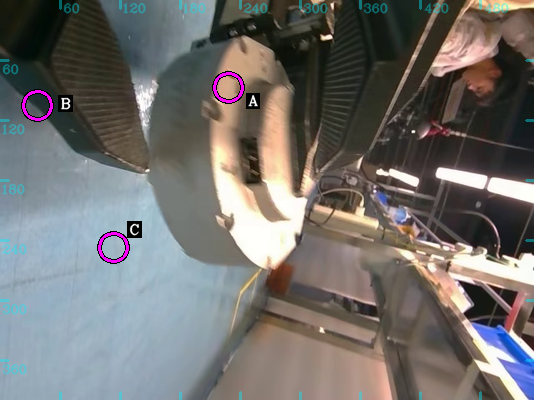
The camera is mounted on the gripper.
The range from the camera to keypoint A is 9.3 cm.
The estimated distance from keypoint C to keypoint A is 18.7 cm.
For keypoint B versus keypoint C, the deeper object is keypoint C.
